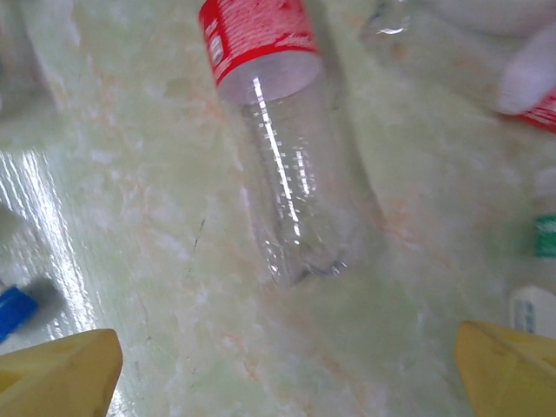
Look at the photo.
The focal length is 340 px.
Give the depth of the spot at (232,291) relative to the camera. The spot at (232,291) sits 21 centimetres from the camera.
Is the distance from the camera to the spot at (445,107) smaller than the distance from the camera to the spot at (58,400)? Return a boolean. False
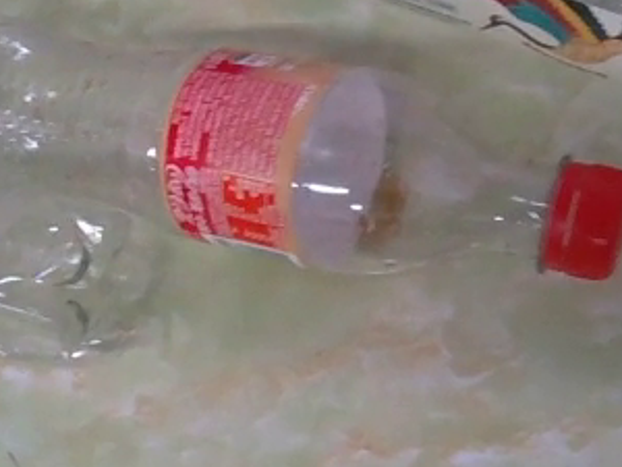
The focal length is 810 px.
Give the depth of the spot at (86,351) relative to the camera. The spot at (86,351) sits 30 centimetres from the camera.
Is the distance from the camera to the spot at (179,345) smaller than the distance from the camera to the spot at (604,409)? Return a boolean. False
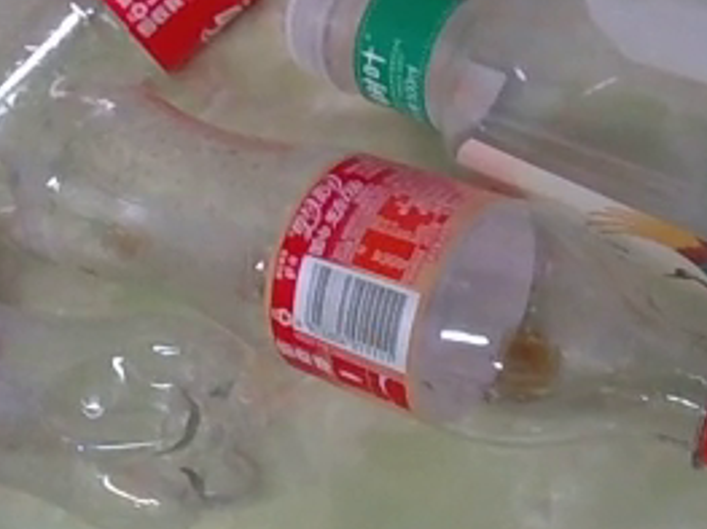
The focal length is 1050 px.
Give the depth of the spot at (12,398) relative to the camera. The spot at (12,398) sits 30 centimetres from the camera.
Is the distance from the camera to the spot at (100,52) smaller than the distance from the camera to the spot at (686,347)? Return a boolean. False
